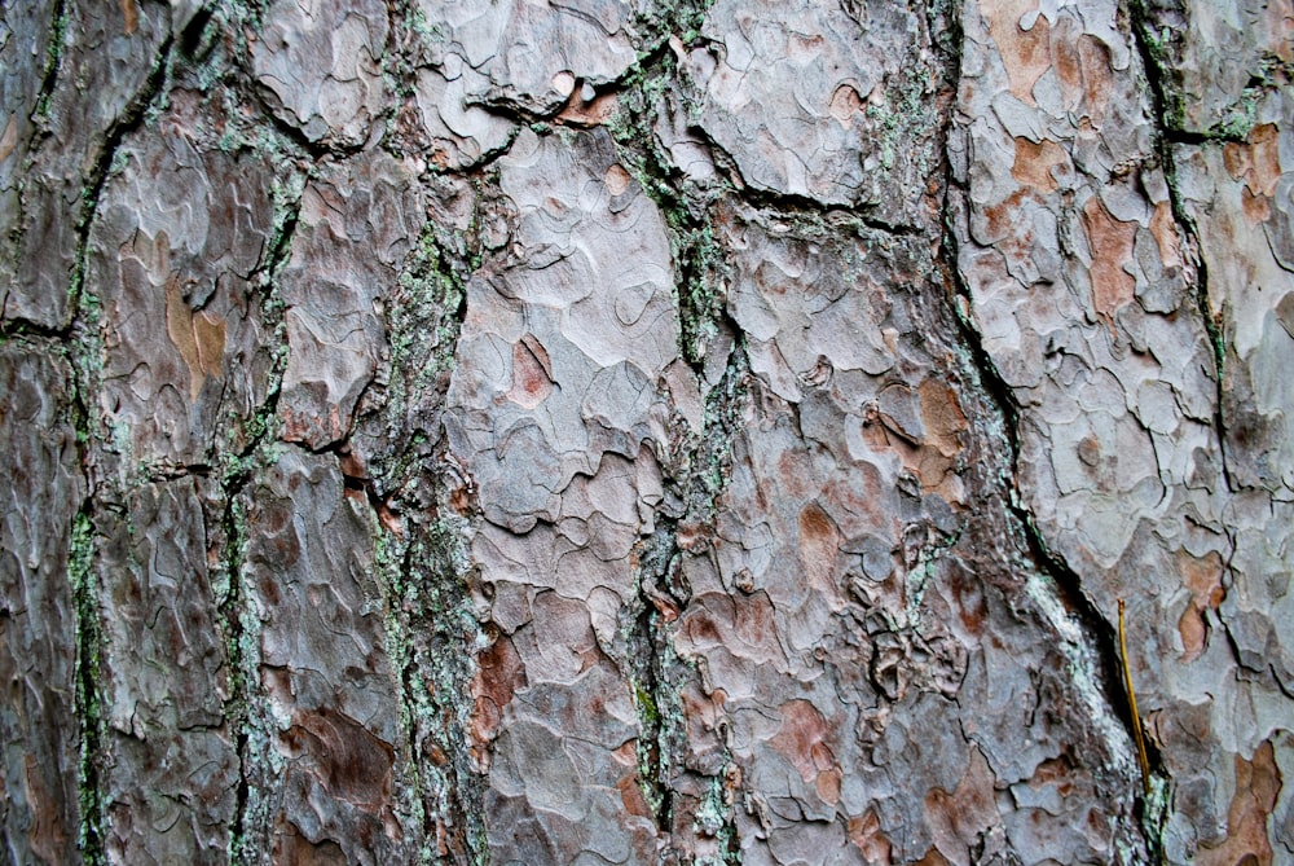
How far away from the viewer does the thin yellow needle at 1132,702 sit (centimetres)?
Approx. 34.3 cm.
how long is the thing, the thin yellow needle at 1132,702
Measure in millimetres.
Approx. 60 mm.
